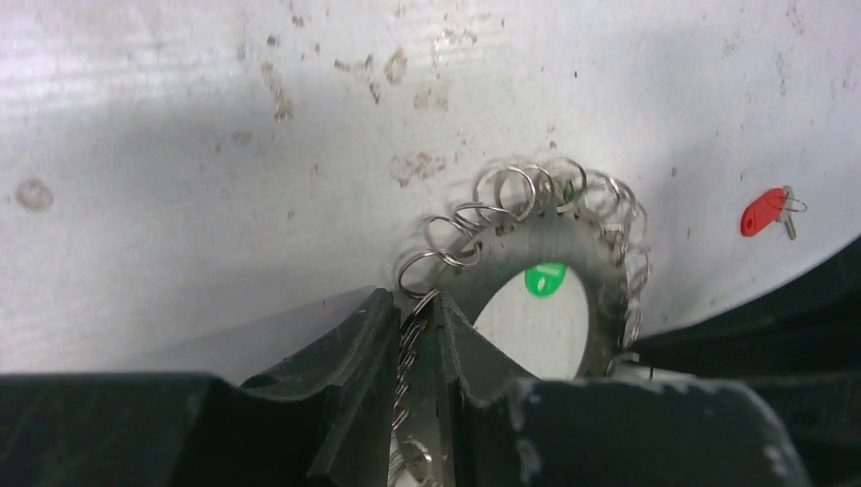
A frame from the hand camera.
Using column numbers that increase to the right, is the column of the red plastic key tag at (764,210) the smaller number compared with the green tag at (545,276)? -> no
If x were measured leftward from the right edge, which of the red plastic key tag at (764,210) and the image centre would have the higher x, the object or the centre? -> the centre
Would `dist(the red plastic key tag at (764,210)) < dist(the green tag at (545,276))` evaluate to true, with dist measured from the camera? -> no
